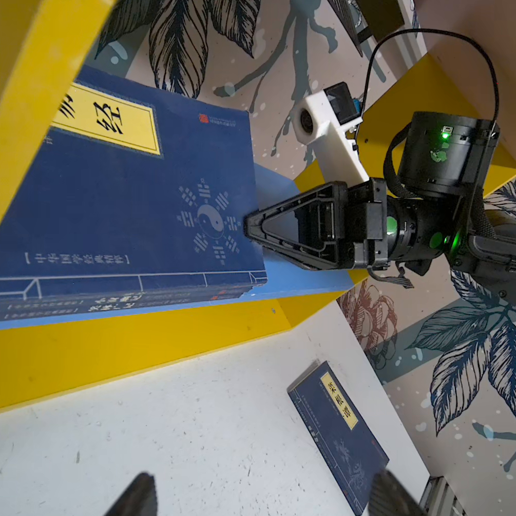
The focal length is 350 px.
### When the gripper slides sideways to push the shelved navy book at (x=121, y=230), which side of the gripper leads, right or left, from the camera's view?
Left

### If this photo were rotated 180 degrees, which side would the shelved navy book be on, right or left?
Right

